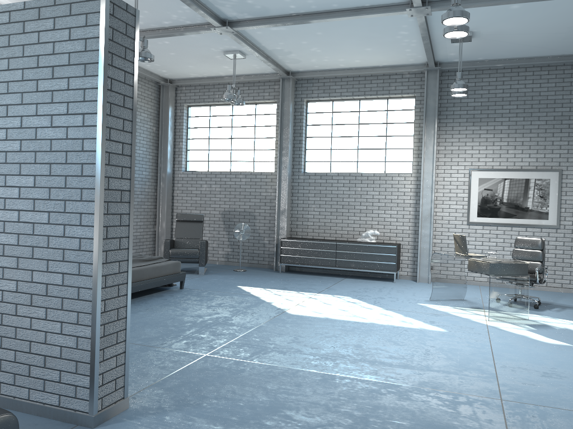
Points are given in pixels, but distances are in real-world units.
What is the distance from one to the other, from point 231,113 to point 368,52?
3.53m

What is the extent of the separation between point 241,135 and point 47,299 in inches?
320

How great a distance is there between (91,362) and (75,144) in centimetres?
126

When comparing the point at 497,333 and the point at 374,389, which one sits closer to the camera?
the point at 374,389

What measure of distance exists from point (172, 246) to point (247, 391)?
6.12m

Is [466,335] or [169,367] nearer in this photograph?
[169,367]

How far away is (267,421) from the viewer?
3013mm

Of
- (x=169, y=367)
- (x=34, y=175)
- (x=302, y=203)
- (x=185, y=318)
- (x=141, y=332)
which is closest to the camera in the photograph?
(x=34, y=175)

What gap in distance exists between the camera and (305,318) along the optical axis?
5817 mm

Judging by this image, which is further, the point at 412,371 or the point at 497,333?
the point at 497,333

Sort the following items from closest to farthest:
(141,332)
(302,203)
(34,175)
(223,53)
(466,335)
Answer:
(34,175) < (141,332) < (466,335) < (223,53) < (302,203)

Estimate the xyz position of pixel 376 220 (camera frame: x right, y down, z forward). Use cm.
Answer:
(174, 11, 958)

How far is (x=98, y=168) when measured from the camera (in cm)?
282

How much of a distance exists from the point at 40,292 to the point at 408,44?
22.7ft

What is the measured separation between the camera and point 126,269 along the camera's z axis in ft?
10.1

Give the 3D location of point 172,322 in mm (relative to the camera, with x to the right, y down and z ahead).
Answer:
(-1252, 1179, 5429)

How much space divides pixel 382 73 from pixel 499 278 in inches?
190

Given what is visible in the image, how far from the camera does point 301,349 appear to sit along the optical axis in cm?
456

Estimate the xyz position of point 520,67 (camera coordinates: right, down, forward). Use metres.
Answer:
(4.11, -2.58, 8.71)

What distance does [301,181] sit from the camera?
1009 cm

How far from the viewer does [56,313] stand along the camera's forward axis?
2934 mm

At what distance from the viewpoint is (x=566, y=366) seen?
14.2 feet

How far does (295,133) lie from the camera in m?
10.1
